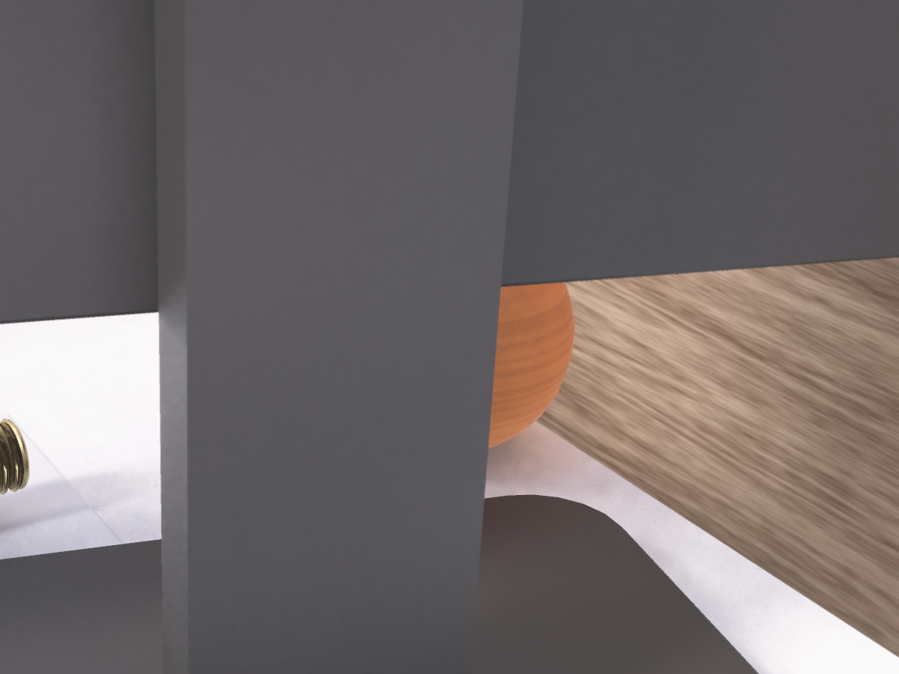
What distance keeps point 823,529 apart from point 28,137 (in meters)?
0.555

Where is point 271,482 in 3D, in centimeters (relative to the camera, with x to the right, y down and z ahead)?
(-3.1, 2.5, 26.3)

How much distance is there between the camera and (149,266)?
26.8cm

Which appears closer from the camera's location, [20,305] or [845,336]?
[20,305]

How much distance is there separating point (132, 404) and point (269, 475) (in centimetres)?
23.5

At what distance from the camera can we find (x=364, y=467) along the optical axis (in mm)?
269

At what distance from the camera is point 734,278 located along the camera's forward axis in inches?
29.71

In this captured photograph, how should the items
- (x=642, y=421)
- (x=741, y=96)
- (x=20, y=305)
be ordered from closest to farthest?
(x=20, y=305) → (x=741, y=96) → (x=642, y=421)

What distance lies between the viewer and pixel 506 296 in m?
0.431

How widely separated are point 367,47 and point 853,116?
0.118 meters

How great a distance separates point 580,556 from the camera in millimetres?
394

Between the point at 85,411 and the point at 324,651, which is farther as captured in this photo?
the point at 85,411

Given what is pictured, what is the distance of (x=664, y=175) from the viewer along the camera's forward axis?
0.299 meters

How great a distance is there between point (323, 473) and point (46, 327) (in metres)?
0.302

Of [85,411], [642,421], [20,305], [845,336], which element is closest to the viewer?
[20,305]

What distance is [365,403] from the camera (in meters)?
0.264

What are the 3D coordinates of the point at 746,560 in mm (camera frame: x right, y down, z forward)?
(82, 62, 419)

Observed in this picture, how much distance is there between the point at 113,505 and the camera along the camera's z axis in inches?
16.75

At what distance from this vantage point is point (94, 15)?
249mm

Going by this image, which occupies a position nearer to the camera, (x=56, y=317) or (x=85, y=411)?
(x=56, y=317)

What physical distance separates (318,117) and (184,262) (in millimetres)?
32

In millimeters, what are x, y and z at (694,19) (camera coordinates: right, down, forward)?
(47, -60, 288)

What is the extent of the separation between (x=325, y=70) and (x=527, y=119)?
57 millimetres
